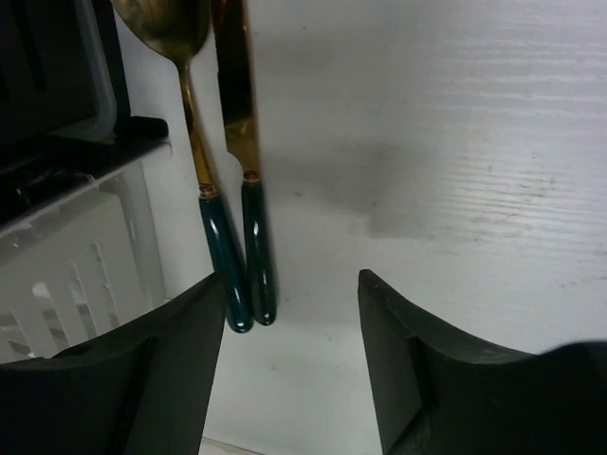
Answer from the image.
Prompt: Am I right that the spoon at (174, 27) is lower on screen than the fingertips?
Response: no

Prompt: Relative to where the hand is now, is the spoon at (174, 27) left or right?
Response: left

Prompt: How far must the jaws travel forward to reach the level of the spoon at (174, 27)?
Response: roughly 6.2 centimetres

